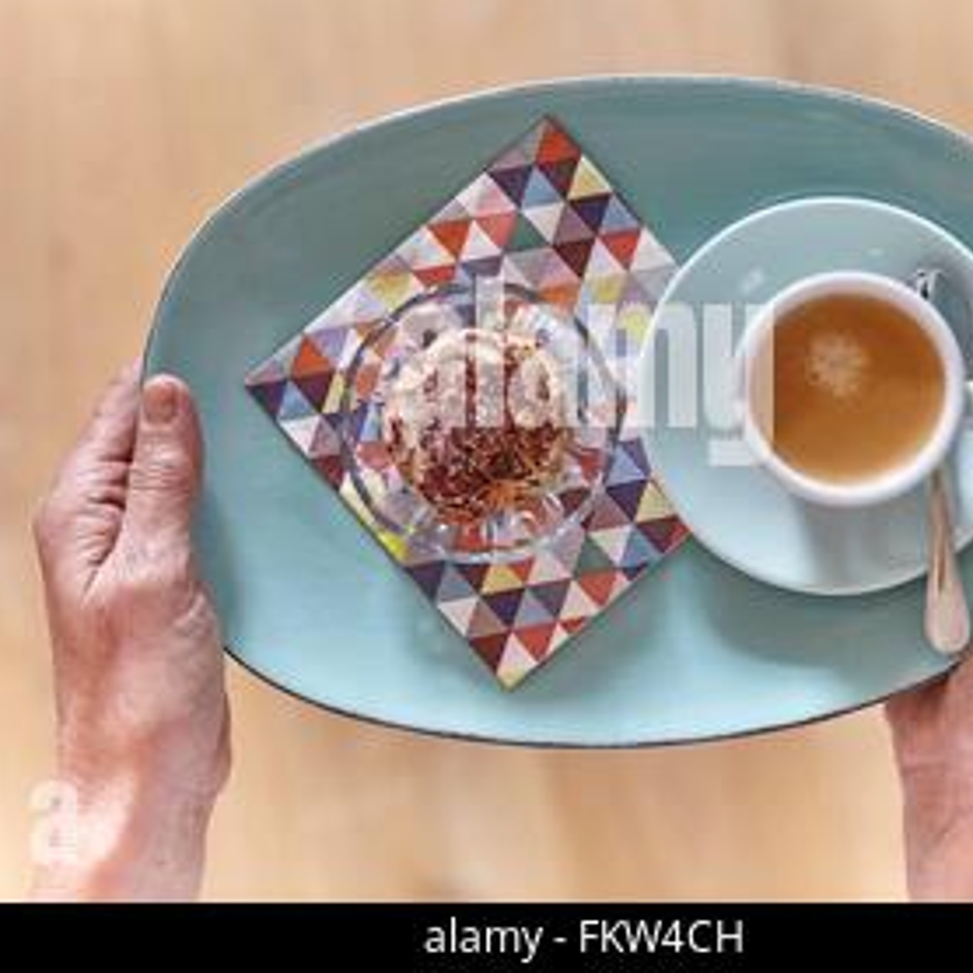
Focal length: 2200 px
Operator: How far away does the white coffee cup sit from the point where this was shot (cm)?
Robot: 77.2
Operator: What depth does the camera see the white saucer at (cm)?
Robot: 80.3
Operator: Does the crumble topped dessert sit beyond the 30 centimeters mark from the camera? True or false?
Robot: True.
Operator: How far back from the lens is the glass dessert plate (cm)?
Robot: 81.4
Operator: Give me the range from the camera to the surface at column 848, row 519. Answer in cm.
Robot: 80.2
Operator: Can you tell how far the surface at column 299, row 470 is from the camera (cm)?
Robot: 81.9
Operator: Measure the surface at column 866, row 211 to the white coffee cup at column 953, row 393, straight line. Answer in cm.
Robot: 7.5
